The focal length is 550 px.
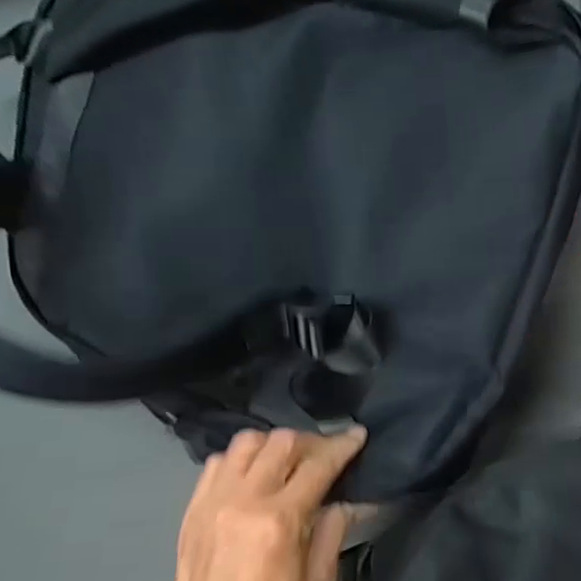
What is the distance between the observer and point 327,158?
1.086 feet

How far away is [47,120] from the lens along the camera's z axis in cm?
39.8

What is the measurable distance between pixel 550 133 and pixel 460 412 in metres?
0.154

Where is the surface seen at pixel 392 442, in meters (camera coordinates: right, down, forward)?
(0.059, 0.085, 0.306)

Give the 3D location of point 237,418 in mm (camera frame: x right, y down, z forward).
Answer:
(-30, 83, 373)

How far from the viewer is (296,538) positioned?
26.0 centimetres

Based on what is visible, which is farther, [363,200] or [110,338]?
[110,338]

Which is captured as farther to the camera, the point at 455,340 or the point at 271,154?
the point at 271,154

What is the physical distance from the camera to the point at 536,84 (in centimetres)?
27.1

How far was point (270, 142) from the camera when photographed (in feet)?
1.115

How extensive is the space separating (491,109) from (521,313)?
0.368ft

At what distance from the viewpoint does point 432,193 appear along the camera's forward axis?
1.006ft

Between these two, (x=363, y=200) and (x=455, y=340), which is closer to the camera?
(x=455, y=340)

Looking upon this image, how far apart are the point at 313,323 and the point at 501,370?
0.360 ft

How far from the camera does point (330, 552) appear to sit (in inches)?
11.03

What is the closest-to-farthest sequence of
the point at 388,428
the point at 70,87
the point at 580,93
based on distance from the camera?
1. the point at 580,93
2. the point at 388,428
3. the point at 70,87

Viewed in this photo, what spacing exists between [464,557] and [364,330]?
129mm

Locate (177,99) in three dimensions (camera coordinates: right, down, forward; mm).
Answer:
(-65, -117, 355)

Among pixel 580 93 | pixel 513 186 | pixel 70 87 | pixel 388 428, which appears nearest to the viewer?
pixel 580 93

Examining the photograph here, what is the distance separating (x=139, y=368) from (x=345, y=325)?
138 millimetres

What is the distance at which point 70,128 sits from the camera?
1.269ft

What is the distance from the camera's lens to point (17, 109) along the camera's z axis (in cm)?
41.8

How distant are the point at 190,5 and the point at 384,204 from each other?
18.4 centimetres
